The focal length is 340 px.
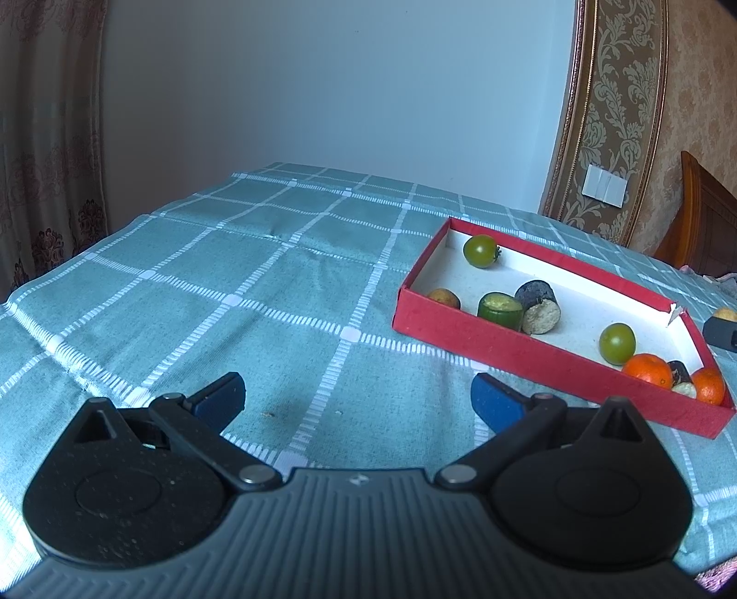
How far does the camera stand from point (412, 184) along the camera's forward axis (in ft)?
2.08

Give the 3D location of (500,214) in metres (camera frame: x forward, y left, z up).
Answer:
(0.560, -0.250, 0.137)

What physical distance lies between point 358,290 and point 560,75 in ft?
2.76

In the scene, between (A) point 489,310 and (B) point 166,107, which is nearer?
(A) point 489,310

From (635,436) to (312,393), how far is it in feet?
0.51

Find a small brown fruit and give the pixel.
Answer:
(444, 297)

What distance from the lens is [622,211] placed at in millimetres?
801

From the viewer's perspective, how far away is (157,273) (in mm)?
259

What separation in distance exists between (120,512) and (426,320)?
0.650ft

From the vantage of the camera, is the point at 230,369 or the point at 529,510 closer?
the point at 529,510

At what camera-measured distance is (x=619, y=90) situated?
0.61m

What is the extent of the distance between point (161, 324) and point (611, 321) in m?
0.40

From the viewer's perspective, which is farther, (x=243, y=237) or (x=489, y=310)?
(x=243, y=237)

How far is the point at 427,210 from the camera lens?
19.62 inches

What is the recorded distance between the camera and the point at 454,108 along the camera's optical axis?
0.74 metres

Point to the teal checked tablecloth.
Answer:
[230,300]

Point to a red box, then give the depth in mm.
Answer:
(515, 350), 198 mm

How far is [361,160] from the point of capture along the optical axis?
808 mm

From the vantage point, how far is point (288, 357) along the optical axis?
0.20m

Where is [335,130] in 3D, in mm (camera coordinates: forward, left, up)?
(770, 56, 394)
